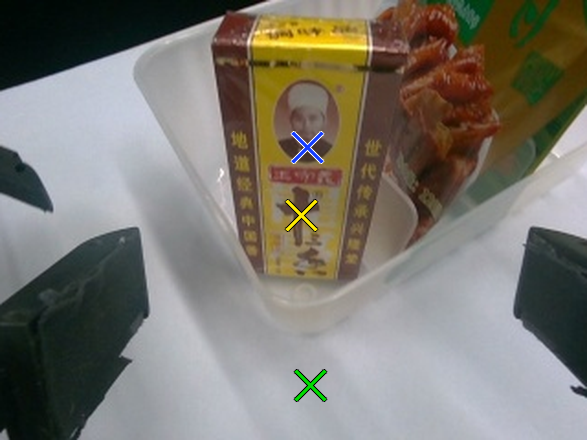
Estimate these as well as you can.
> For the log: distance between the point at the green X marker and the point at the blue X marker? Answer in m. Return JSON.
{"value_m": 0.111}
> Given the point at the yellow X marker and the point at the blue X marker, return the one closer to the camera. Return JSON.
{"value": "point at the blue X marker"}
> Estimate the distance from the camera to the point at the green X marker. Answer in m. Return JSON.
{"value_m": 0.184}
